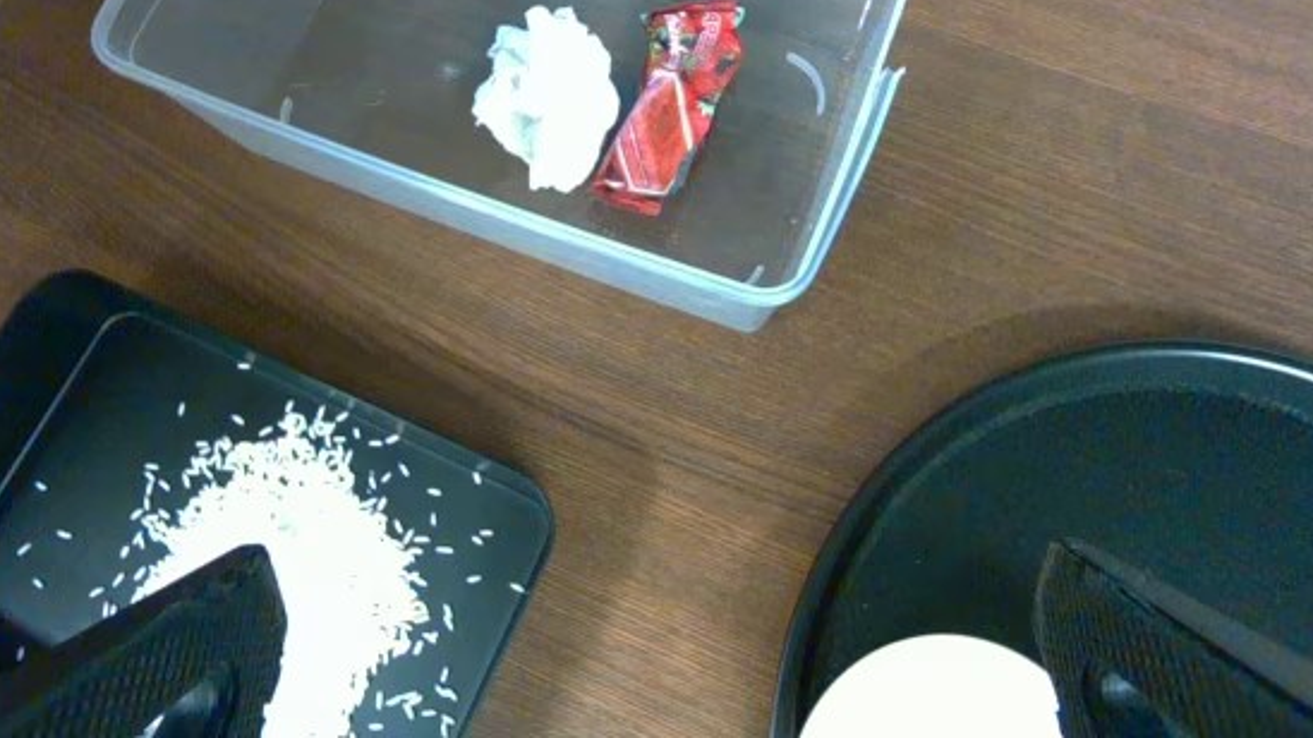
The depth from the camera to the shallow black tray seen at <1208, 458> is 0.351 m.
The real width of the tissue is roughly 0.069 m.
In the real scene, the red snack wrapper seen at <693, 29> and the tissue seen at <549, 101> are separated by 0.084 m, point to point.
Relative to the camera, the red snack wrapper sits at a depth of 0.394 m.
